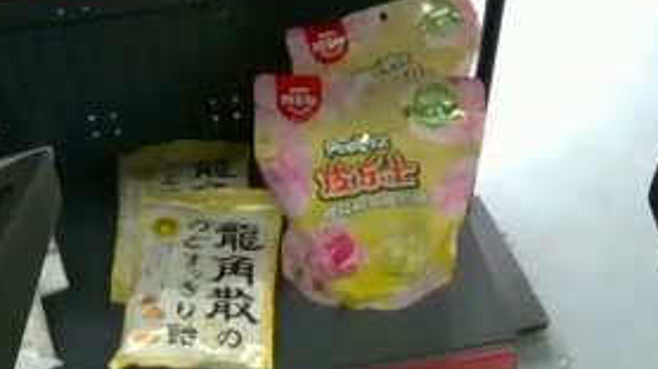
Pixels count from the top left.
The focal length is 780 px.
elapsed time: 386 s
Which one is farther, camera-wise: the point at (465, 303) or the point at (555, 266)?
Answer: The point at (555, 266)
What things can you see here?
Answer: There are two pink and yellow pouches and two yellow and white packets on a dark shelf.
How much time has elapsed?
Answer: 386 seconds
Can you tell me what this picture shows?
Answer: It shows packaged sweets or snacks with Asian lettering standing in pairs on a dark shelf, with a bright pale area to the right.
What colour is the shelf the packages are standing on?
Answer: The shelf is black or very dark grey.
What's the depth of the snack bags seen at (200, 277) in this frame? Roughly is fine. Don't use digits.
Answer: Six hundred sixty-seven millimetres
